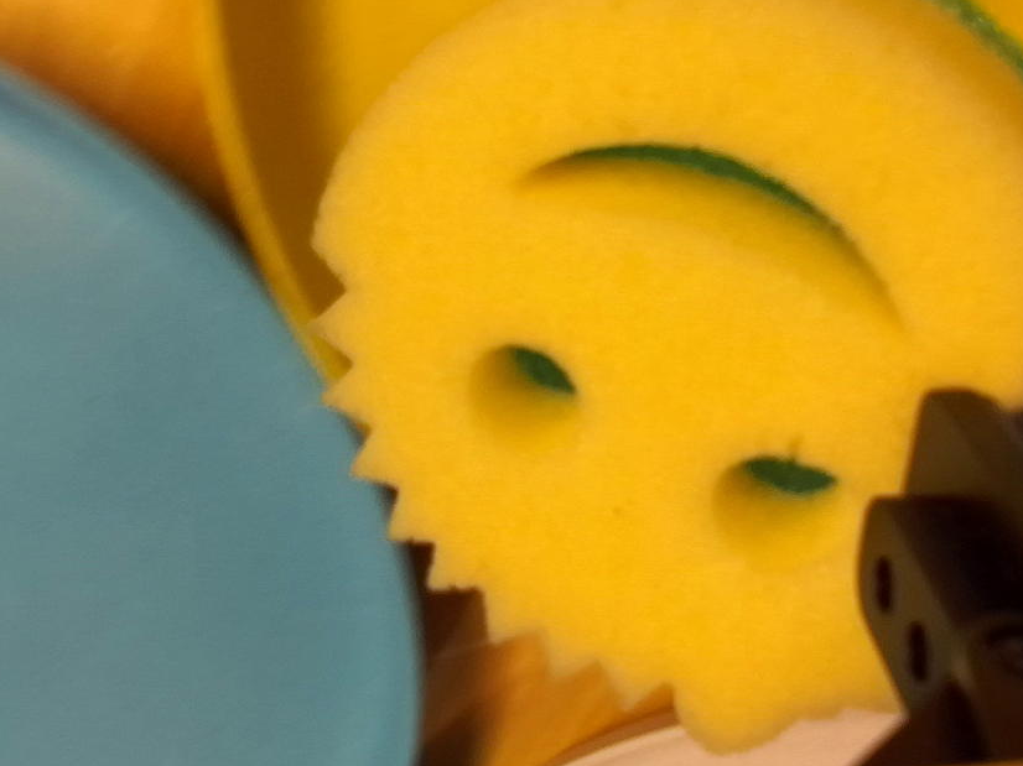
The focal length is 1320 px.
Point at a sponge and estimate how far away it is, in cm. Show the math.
Location: (718, 212)
Edges: (385, 93), (910, 434)
Size in the image = √((910 − 385)² + (434 − 93)²) = 626 px
Physical size ≈ 7.3 cm
Depth = focal length × physical size / size in the image = 1320 × 7.3 / 626 = 15.4 cm
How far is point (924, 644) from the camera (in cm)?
13.0
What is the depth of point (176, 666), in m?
0.292
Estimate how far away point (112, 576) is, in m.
0.284
